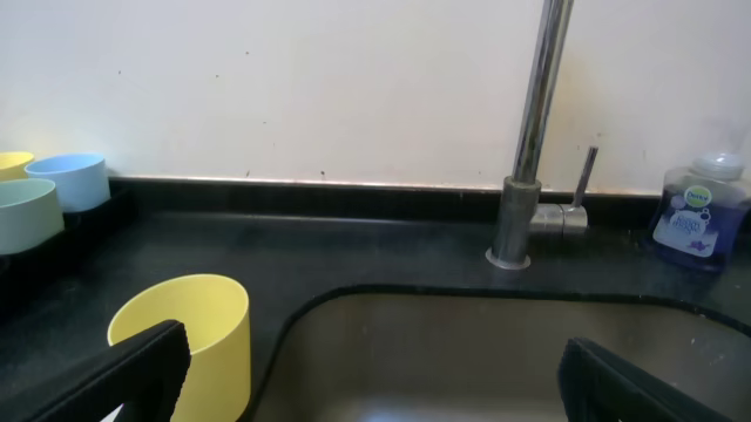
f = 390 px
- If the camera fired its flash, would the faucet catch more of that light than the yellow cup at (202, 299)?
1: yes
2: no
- 2: no
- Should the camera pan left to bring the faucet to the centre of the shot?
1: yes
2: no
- 2: no
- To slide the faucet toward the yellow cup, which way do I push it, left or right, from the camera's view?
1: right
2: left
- 2: left
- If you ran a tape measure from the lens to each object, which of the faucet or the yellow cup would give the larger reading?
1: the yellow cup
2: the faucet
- 2: the faucet
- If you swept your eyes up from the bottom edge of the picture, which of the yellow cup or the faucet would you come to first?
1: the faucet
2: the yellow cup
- 2: the yellow cup
